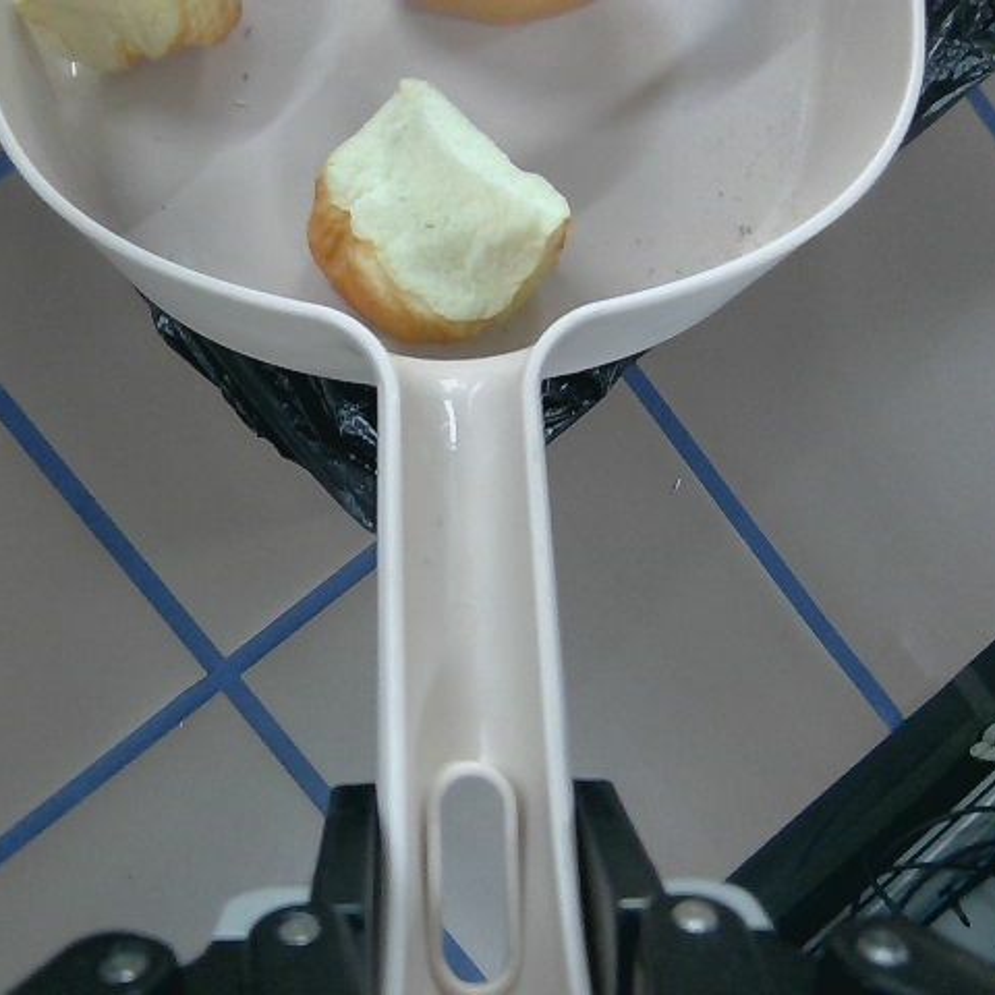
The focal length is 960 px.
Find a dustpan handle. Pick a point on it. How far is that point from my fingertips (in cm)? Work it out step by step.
Where the fingertips would meet: pixel (468, 844), depth ≈ 16.0 cm
Dustpan handle: pixel (469, 631), depth ≈ 15.8 cm
Forward = object depth - fingertip depth = 15.8 - 16.0 = -0.2 cm
Right of the fingertips ≈ 0.0 cm
Down from the fingertips ≈ -3.6 cm
Straight-line distance = √(forward² + right² + down²) = √((-0.2)² + 0.0² + (-3.6)²) = 3.6 cm
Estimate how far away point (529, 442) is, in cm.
15.8
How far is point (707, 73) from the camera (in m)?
0.242
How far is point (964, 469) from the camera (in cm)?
48.5
